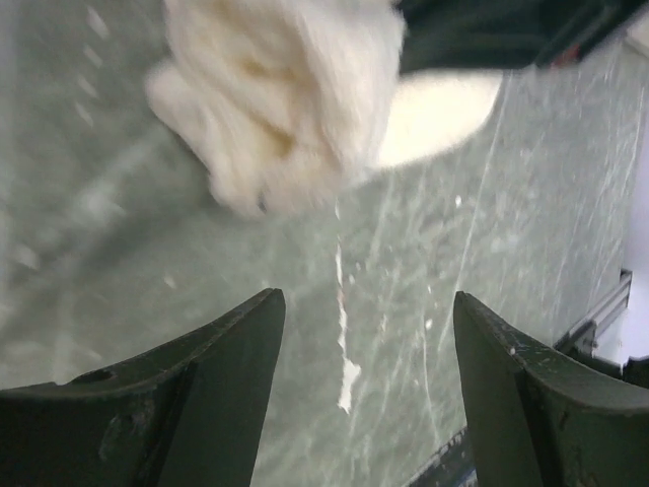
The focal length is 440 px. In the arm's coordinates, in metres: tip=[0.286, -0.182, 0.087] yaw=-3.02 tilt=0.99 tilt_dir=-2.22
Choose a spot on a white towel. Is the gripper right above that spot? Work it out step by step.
White towel: pixel (272, 90)
Where the gripper would land: (244, 252)
Error right in the picture: about -0.012 m, after correcting for the viewing angle (in raw pixels, the point is right of the landing spot)
Error up in the picture: about 0.068 m
Picture right, in the arm's axes = (cos(yaw), sin(yaw)) = (cos(-3.02), sin(-3.02)) = (-0.993, -0.121)
Picture up, in the arm's axes = (-sin(yaw), cos(yaw)) = (0.121, -0.993)
Move = error right * picture right + error up * picture up = -0.012 * (-0.993, -0.121) + 0.068 * (0.121, -0.993) = (0.020, -0.066) m
Goal = tip + move = (0.286, -0.182) + (0.020, -0.066) = (0.306, -0.248) m
Distance to move = sqrt(0.020^2 + (-0.066)^2) = 0.069 m
Lined up (within 0.02 m)? 0.069 >= 0.02, so no
